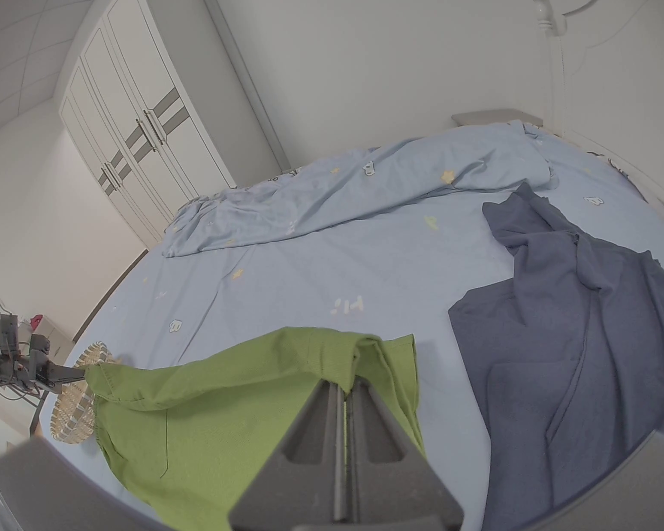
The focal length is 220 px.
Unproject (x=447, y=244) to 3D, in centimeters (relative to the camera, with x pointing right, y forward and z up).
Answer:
(19.2, 34.2, 3.6)

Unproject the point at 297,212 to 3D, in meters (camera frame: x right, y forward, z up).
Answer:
(-0.086, 0.544, 0.132)

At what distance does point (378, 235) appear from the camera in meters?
0.423

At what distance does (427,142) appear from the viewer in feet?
1.718

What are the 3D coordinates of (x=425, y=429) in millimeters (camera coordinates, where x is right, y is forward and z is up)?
(89, 173, -159)

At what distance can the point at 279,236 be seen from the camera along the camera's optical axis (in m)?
0.547

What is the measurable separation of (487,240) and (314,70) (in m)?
1.383

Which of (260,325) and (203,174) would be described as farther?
(203,174)

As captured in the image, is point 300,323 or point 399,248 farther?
point 399,248

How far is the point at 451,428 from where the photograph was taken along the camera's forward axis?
16.4 centimetres

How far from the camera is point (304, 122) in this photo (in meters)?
1.301

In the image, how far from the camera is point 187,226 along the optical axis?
847 mm

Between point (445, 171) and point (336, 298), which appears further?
point (445, 171)

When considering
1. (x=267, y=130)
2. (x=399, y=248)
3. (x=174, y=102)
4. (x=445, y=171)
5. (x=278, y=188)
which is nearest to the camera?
(x=399, y=248)

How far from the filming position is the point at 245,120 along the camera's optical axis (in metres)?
1.213

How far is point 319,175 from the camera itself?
0.645m

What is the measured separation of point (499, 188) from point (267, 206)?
22.97 inches

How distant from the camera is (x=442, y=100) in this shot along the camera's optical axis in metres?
0.997

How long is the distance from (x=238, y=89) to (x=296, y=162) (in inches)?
25.67

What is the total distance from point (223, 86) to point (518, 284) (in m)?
1.623

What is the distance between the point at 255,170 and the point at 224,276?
3.379 feet

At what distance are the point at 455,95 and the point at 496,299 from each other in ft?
4.379

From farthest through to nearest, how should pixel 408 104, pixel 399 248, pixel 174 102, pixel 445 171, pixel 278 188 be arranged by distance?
pixel 408 104, pixel 174 102, pixel 278 188, pixel 445 171, pixel 399 248
